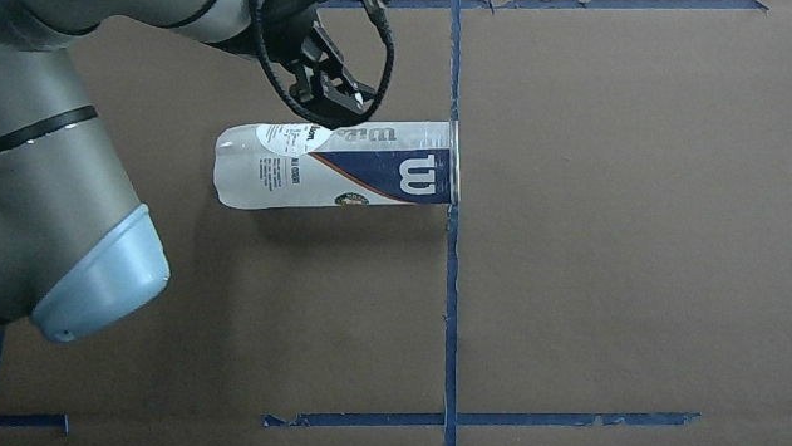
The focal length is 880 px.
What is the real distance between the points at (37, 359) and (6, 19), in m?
0.45
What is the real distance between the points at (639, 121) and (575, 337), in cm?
21.6
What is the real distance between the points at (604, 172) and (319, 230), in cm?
27.3
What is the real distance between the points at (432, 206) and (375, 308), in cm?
10.5
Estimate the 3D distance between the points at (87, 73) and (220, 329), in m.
0.29
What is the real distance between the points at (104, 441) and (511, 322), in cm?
36.2
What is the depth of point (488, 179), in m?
0.83
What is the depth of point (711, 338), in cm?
78.5
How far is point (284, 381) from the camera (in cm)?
76.4
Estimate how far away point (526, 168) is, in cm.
83.8
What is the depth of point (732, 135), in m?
0.85
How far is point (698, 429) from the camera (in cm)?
75.5
